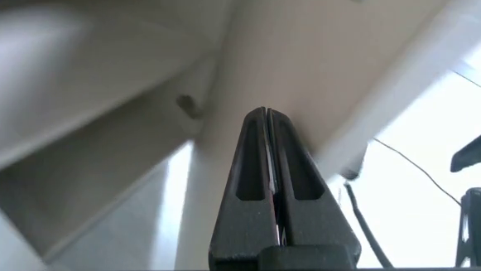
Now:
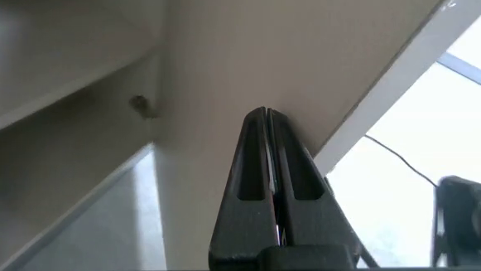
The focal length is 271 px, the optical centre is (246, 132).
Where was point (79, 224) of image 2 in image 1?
[120, 214]
